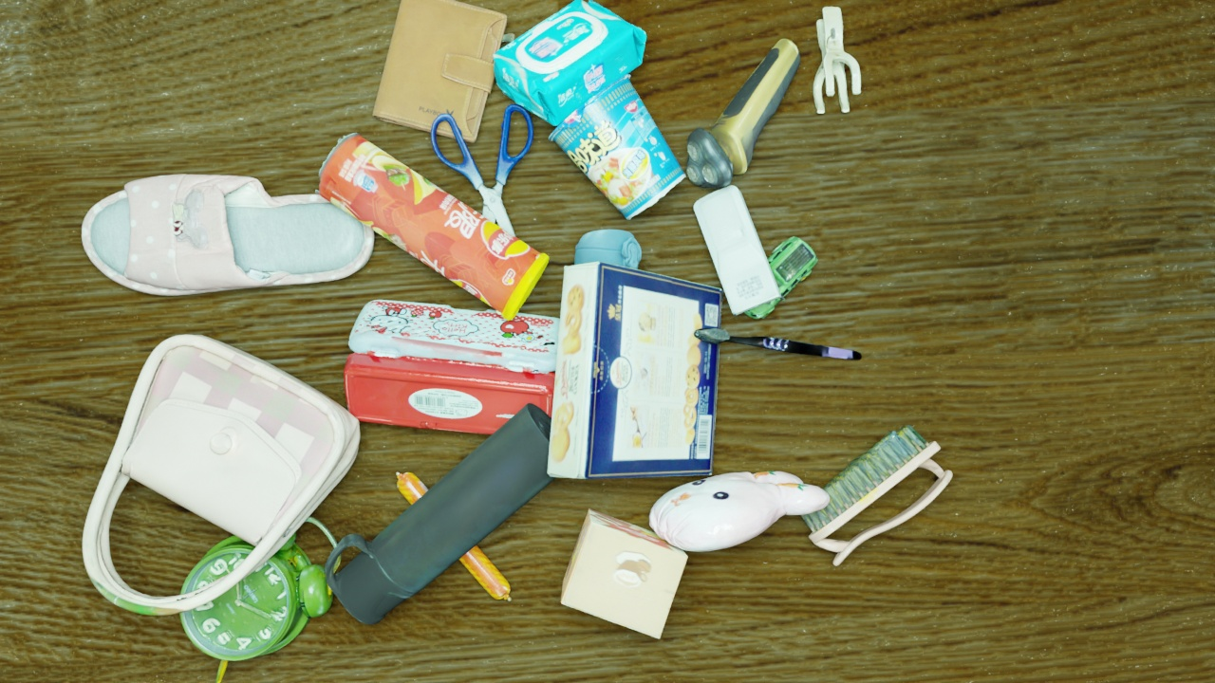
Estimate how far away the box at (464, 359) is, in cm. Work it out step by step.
Edges: (347, 358), (554, 380)
Real span parallel to the image plane: about 19.9 cm
Span in pixels = sqrt((554 - 347)^2 + (380 - 358)^2) = 208 px
Focal length: about 870 px
Depth = focal length * real span / span in pixels = 870 * 19.9 / 208 = 83.2 cm
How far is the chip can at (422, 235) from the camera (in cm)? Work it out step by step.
Edges: (328, 155), (532, 290)
Real span parallel to the image plane: about 22.8 cm
Span in pixels = sqrt((532 - 328)^2 + (290 - 155)^2) = 245 px
Depth = focal length * real span / span in pixels = 870 * 22.8 / 245 = 81.0 cm
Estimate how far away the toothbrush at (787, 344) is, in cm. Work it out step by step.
Edges: (693, 333), (860, 353)
Real span parallel to the image plane: about 16.0 cm
Span in pixels = sqrt((860 - 693)^2 + (353 - 333)^2) = 168 px
Depth = focal length * real span / span in pixels = 870 * 16.0 / 168 = 82.9 cm
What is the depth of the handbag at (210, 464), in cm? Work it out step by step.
Edges: (272, 365), (146, 615)
Real span parallel to the image plane: about 24.7 cm
Span in pixels = sqrt((272 - 146)^2 + (615 - 365)^2) = 280 px
Depth = focal length * real span / span in pixels = 870 * 24.7 / 280 = 76.7 cm
